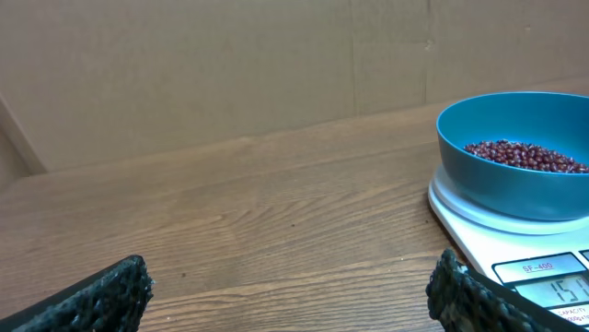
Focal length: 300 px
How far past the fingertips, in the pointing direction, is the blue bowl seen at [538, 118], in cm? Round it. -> 25
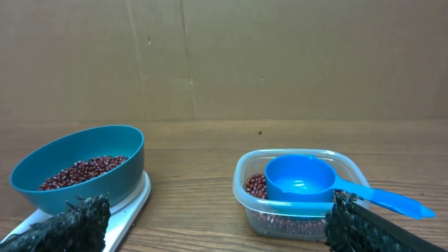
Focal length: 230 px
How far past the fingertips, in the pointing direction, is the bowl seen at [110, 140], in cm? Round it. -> 28
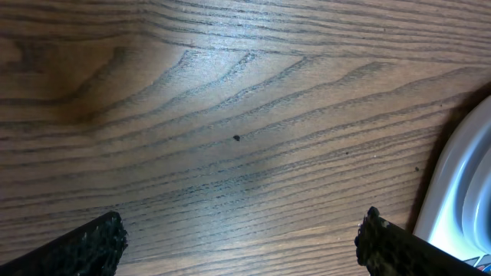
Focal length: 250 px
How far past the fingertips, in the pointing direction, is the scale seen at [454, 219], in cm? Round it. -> 8
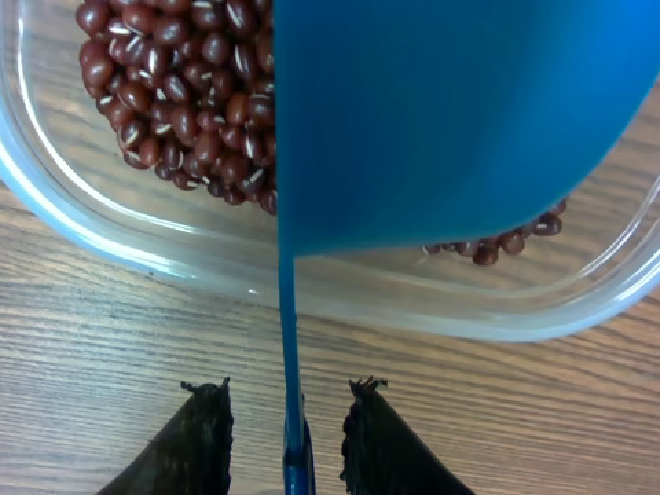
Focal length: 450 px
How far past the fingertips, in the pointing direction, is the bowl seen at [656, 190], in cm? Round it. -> 10
